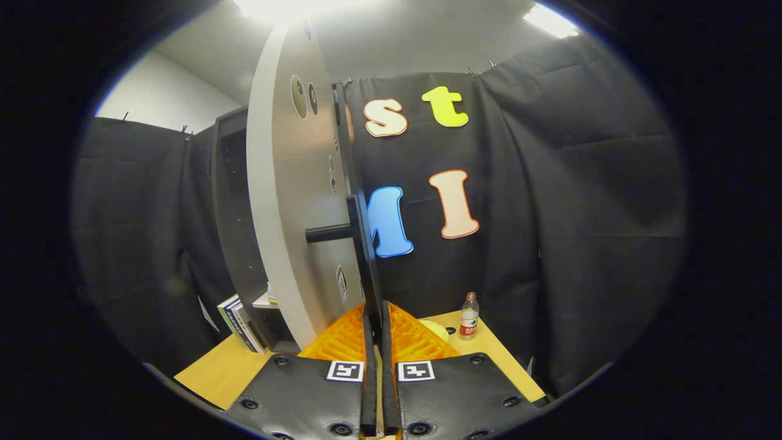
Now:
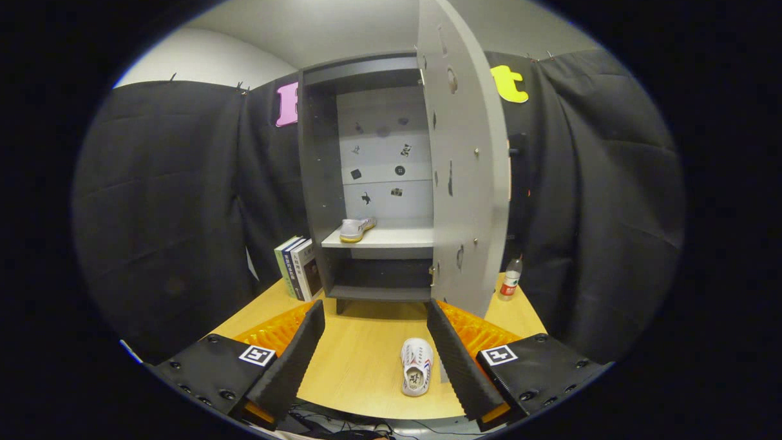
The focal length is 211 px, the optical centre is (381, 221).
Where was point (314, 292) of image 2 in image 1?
[263, 346]
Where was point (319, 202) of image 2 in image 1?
[244, 264]
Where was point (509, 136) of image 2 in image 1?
[448, 165]
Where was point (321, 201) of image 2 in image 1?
[248, 263]
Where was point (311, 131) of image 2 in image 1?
[228, 187]
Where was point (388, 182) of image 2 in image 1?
hidden
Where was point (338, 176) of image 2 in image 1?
hidden
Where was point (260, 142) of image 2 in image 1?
[200, 195]
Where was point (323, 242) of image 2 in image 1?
[254, 303]
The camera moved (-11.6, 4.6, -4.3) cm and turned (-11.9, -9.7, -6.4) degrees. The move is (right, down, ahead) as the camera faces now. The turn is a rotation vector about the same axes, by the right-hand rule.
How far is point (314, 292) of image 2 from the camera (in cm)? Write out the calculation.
Same point in image 1: (263, 346)
Lens distortion: too large to triangulate
Estimated depth ≈ 76.2 cm
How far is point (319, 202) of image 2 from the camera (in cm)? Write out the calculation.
Same point in image 1: (244, 264)
Lens distortion: too large to triangulate
Estimated depth ≈ 59.9 cm
